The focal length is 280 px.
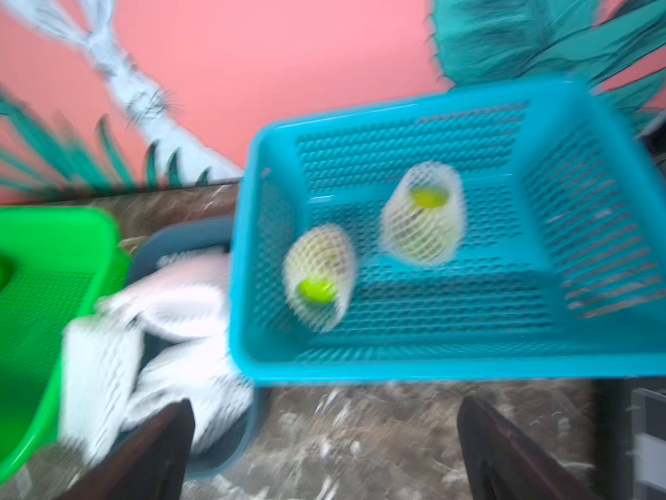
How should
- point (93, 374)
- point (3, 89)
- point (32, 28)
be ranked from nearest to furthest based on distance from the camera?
point (93, 374) < point (32, 28) < point (3, 89)

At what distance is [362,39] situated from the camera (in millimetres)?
294

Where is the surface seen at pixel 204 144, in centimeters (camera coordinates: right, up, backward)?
(-19.0, 14.4, -40.7)

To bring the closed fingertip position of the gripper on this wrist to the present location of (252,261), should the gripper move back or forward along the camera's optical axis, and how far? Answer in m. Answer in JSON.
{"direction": "forward", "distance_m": 0.175}

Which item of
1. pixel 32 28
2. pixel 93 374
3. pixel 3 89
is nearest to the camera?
pixel 93 374

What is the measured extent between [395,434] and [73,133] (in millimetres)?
558

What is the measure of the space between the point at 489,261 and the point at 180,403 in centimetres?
34.1

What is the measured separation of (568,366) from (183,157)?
19.70 inches

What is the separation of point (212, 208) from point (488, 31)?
0.391m

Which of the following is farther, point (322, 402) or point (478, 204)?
point (478, 204)

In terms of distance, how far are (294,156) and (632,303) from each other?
34.8 cm

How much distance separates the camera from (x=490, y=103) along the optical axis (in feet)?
0.985

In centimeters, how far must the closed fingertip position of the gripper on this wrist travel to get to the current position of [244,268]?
18.3

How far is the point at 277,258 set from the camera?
315 mm

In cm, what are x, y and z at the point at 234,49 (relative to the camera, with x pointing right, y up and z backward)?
(-10.8, 20.2, -30.3)

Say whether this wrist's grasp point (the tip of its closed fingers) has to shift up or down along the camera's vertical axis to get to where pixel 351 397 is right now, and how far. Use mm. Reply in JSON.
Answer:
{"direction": "down", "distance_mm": 94}

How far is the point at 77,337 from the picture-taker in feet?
0.761

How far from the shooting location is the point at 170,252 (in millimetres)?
353

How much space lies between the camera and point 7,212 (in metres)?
0.331

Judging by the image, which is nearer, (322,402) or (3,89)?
(322,402)

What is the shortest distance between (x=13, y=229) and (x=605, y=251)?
2.216ft

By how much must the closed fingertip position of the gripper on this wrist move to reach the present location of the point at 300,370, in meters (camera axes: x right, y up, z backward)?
(-0.021, -0.032, -0.115)

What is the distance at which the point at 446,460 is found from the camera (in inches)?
10.51

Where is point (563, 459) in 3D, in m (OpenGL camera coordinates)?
(0.208, -0.177, -0.259)

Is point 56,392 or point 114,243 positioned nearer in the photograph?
point 56,392

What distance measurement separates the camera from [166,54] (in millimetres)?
308

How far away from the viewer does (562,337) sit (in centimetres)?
29.0
